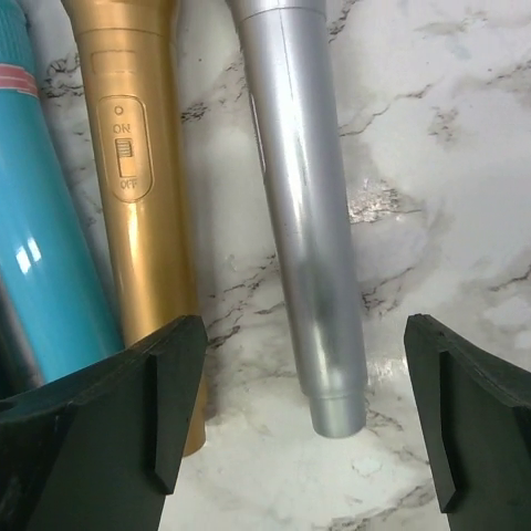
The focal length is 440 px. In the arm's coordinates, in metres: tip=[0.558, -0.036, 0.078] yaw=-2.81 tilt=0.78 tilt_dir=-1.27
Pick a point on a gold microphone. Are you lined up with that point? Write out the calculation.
Gold microphone: pixel (124, 35)
Going straight down, the gripper lands at: (305, 309)
Gap right in the picture ≈ -0.064 m
Gap up in the picture ≈ 0.103 m
Picture right, in the arm's axes = (cos(yaw), sin(yaw)) = (cos(-2.81), sin(-2.81)) = (-0.946, -0.326)
Picture up, in the arm's axes = (-sin(yaw), cos(yaw)) = (0.326, -0.946)
Move = gap right × picture right + gap up × picture up = -0.064 × (-0.946, -0.326) + 0.103 × (0.326, -0.946) = (0.094, -0.077) m
Target = tip + move = (0.558, -0.036) + (0.094, -0.077) = (0.652, -0.113) m
Length of the move = √(0.094² + (-0.077)²) = 0.122 m
Lined up (within 0.02 m)? 0.122 ≥ 0.02, so no
